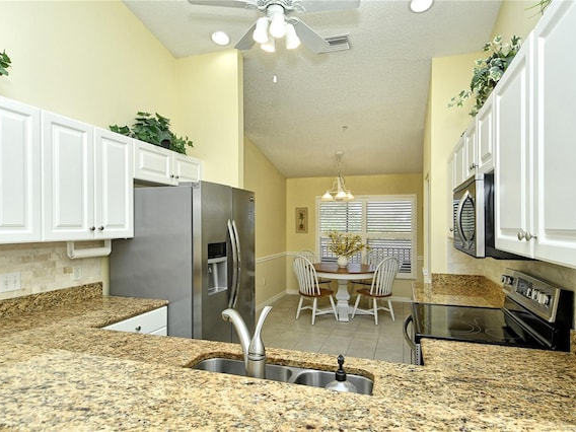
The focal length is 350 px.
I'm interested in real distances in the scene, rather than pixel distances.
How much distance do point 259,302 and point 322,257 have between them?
69.9 inches

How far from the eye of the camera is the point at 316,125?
4690mm

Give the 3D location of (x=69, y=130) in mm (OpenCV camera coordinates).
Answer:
(-1296, -508, 2088)

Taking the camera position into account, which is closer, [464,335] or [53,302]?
[464,335]

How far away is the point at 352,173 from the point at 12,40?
17.7 feet

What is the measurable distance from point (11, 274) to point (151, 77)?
202 cm

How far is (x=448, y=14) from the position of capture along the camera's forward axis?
2.70 meters

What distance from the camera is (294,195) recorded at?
7.13 meters

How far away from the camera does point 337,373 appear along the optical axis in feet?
3.56

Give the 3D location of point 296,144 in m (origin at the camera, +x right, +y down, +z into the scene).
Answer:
(0.13, -1.10, 5.39)

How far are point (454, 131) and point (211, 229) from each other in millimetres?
2282

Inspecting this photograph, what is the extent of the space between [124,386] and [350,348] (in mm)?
3536

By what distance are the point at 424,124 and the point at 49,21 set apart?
13.0ft

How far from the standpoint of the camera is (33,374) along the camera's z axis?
36.9 inches

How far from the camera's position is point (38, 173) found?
6.18 ft

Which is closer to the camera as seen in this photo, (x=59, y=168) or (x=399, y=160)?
(x=59, y=168)

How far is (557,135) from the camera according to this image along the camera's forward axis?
36.8 inches

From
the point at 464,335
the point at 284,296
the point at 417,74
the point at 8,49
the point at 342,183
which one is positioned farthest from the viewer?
the point at 284,296

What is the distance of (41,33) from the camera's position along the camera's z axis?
226cm

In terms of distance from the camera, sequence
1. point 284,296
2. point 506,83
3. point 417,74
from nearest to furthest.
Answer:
point 506,83, point 417,74, point 284,296

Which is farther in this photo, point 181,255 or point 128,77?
point 128,77

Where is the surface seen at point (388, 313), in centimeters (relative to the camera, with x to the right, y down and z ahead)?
(161, 156, 559)

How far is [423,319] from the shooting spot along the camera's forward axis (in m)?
2.03
